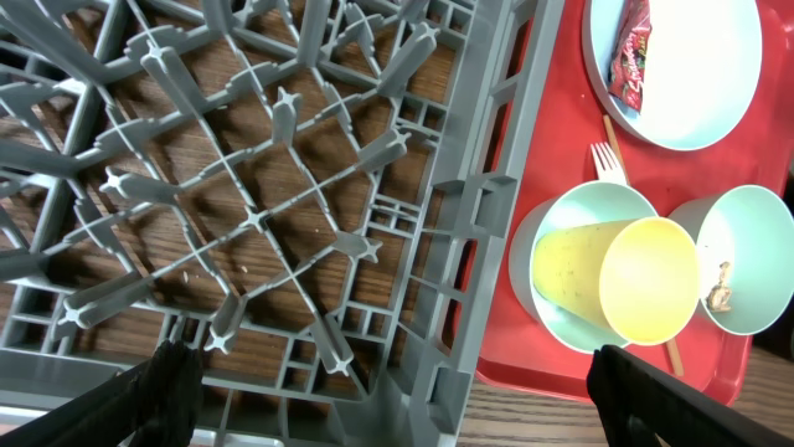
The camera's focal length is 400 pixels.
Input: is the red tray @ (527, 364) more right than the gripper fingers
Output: yes
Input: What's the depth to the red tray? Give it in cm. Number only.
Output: 32
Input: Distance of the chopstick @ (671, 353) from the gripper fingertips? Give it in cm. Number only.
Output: 37
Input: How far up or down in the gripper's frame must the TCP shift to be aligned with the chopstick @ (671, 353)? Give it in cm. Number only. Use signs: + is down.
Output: 19
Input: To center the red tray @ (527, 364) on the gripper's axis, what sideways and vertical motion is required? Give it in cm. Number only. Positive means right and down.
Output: [10, 16]
